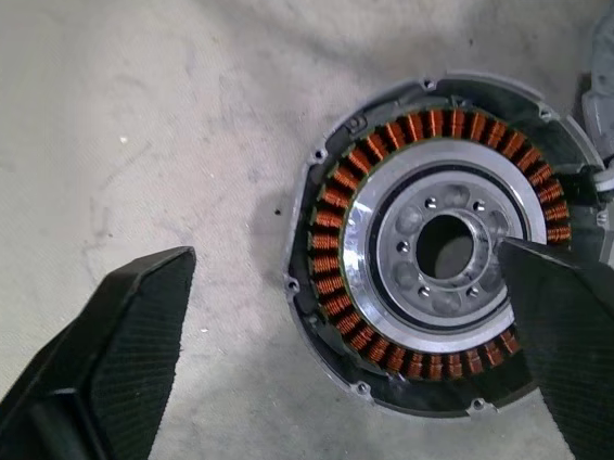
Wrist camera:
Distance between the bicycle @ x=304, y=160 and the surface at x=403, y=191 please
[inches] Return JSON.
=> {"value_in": null}
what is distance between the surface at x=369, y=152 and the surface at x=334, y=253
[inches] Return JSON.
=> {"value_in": 1.1}
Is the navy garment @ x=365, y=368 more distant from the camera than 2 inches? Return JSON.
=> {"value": null}
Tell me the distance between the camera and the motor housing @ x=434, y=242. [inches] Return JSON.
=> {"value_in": 4.7}
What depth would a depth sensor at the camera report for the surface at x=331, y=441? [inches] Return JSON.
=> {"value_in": 5.7}
